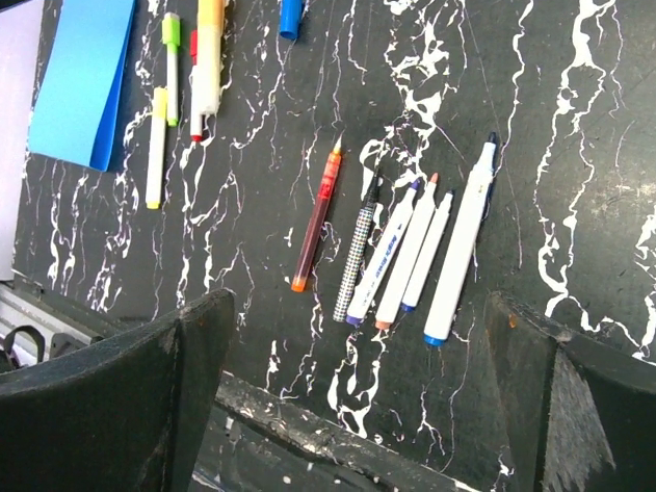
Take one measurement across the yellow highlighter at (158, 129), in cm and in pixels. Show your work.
Physical span ≈ 12.3 cm
Opposite edges: (152, 208), (162, 87)
Span in the image = √((162 - 152)² + (208 - 87)²) = 121 px
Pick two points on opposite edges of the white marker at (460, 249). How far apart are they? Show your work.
Physical span ≈ 13.9 cm
Opposite edges: (432, 345), (495, 133)
Span in the image = √((495 - 432)² + (345 - 133)²) = 221 px
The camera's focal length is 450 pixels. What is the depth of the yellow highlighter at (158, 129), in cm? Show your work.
Depth = focal length × physical span / span in the image = 450 × 12.3 / 121 = 45.7 cm
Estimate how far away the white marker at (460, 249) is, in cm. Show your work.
Depth = focal length × physical span / span in the image = 450 × 13.9 / 221 = 28.3 cm
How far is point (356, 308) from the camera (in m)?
0.323
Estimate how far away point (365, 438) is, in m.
0.326
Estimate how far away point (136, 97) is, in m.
0.489
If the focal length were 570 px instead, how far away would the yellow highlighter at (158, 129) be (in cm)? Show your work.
Depth = focal length × physical span / span in the image = 570 × 12.3 / 121 = 57.9 cm
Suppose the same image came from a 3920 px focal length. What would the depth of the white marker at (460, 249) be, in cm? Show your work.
Depth = focal length × physical span / span in the image = 3920 × 13.9 / 221 = 246.6 cm
